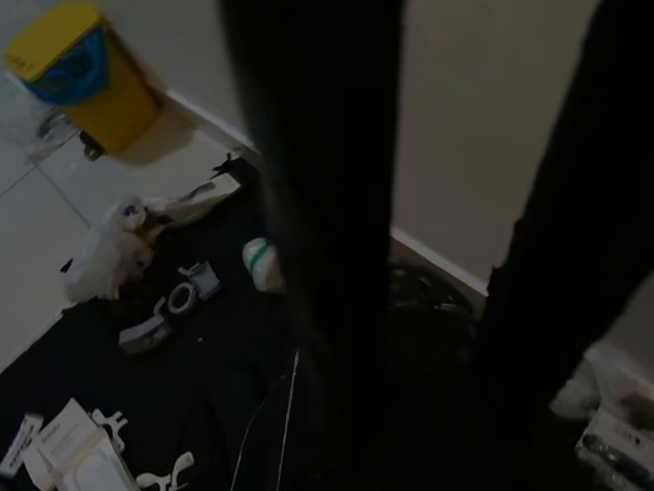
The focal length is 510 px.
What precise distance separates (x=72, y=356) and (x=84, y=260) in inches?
7.03

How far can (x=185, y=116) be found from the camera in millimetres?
1140

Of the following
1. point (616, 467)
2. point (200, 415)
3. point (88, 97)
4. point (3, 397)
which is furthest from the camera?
point (88, 97)

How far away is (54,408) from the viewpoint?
865 millimetres

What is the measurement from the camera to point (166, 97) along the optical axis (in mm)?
1137

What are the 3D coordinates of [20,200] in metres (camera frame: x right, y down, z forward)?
(-0.704, -0.105, 1.216)

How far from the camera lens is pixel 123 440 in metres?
0.79

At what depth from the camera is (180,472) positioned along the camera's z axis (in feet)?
2.40

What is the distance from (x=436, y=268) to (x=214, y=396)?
37.4cm

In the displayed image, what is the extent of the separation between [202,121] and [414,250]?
572 mm

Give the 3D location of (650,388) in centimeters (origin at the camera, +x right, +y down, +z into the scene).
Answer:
(34.6, 15.3, 53.7)

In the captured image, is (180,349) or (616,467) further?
(180,349)

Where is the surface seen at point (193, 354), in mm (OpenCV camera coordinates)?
(-209, 173, 829)

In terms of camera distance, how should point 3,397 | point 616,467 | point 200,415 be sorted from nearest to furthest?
point 616,467 < point 200,415 < point 3,397

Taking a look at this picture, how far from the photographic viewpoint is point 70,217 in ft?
3.68

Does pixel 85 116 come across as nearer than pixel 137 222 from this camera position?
No

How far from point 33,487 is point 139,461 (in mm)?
182

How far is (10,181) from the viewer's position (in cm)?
127.1

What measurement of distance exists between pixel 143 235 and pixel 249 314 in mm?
260

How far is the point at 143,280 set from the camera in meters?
0.92

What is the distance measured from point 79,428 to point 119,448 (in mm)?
82

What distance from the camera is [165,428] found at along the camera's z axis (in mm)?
776

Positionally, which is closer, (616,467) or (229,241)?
(616,467)
